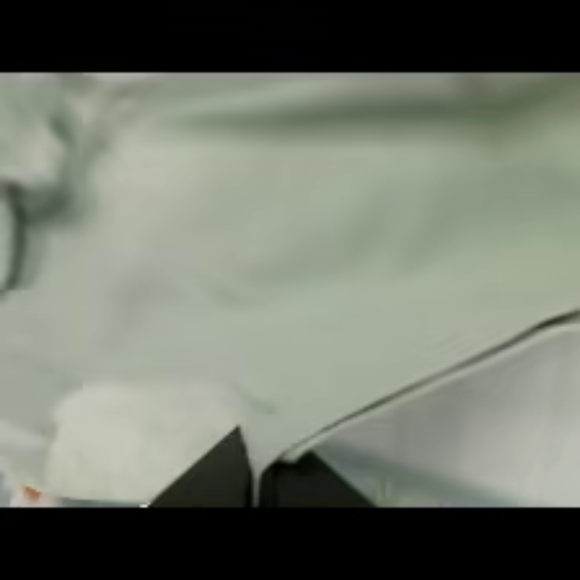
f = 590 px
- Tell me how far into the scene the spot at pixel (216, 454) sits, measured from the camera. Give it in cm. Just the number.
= 16.3
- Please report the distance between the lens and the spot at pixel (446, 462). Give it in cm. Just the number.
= 33.3
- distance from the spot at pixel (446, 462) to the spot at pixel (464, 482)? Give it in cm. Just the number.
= 1.4
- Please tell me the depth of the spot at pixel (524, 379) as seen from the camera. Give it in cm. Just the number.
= 30.1
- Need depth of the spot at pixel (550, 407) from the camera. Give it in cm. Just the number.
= 29.4
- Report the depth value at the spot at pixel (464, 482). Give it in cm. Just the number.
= 32.7
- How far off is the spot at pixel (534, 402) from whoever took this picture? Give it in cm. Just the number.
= 29.9
